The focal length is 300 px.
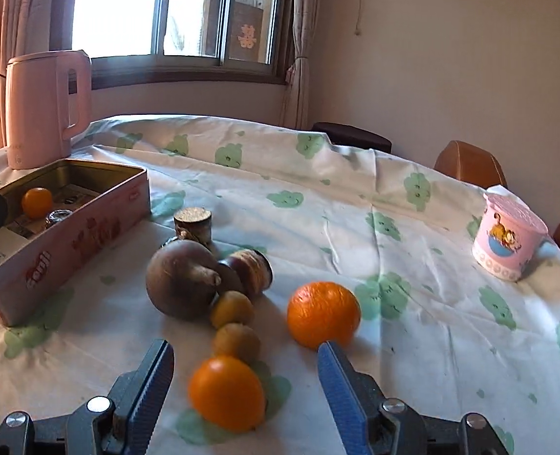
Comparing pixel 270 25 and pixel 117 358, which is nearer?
pixel 117 358

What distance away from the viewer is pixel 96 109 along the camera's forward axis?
109.1cm

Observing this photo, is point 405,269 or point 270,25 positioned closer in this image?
point 405,269

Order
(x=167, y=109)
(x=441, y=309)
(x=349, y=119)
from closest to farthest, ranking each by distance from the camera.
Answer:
(x=441, y=309)
(x=167, y=109)
(x=349, y=119)

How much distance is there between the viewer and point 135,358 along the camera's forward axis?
0.145 metres

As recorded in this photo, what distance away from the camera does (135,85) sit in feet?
3.976

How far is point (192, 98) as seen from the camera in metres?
1.557

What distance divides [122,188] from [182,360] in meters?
0.169

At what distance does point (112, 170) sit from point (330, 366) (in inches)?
12.12

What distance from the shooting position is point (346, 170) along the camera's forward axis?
418 mm

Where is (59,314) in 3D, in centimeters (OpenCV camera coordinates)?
(-14.8, 5.5, 15.6)

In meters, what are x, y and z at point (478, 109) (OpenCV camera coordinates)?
(1.550, -0.961, 1.829)

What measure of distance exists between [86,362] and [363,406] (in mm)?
151

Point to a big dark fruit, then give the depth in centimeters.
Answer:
(182,284), 16.0 centimeters

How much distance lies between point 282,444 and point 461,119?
251.2 cm

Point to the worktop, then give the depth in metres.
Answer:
(461, 371), 0.173 metres

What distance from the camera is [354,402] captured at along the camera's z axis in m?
0.074

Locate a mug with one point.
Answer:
(509, 236)

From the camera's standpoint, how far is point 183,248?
17.3 cm

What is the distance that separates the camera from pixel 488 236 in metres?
0.314
